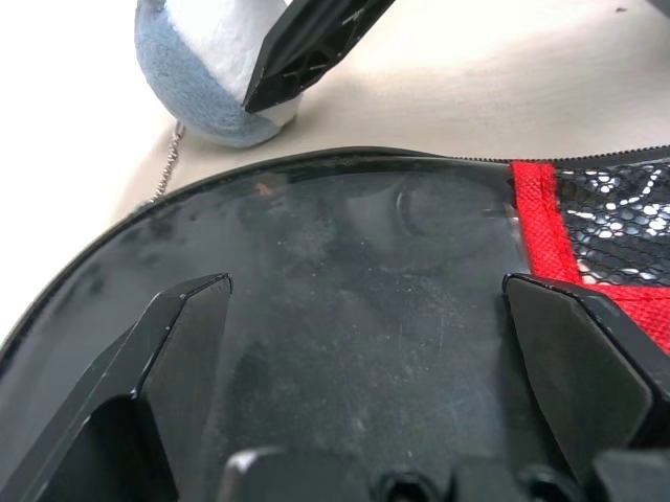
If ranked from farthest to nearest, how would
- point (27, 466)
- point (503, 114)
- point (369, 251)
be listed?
1. point (503, 114)
2. point (369, 251)
3. point (27, 466)

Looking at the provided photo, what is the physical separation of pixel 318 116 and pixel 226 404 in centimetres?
14.9

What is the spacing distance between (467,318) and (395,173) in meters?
0.056

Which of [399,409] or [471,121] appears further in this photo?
[471,121]

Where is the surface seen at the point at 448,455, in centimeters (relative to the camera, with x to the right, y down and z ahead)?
(2.4, 4.2, 8.6)

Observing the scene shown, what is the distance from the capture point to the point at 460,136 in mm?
177

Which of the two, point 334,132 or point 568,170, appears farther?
point 334,132

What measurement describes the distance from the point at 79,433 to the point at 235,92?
0.464ft

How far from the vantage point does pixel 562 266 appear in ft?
0.361

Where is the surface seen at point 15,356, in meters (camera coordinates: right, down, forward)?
(-0.102, 0.033, 0.130)

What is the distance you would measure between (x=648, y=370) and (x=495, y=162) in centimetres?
9.0

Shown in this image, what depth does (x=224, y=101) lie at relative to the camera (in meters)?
0.167

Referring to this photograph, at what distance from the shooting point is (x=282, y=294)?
0.118 meters

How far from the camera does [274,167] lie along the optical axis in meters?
0.157

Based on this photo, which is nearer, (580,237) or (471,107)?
(580,237)

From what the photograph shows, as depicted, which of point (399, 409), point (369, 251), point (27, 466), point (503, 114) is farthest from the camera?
point (503, 114)

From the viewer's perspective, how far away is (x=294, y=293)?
11.8 centimetres

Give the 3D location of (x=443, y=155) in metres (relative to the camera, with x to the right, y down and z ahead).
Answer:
(0.045, -0.041, 0.172)

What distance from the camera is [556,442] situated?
8.2 centimetres

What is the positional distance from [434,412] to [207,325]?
53 millimetres

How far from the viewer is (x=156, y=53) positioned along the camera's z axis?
157mm

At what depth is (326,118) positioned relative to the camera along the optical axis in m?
0.203

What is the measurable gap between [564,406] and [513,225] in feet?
0.192
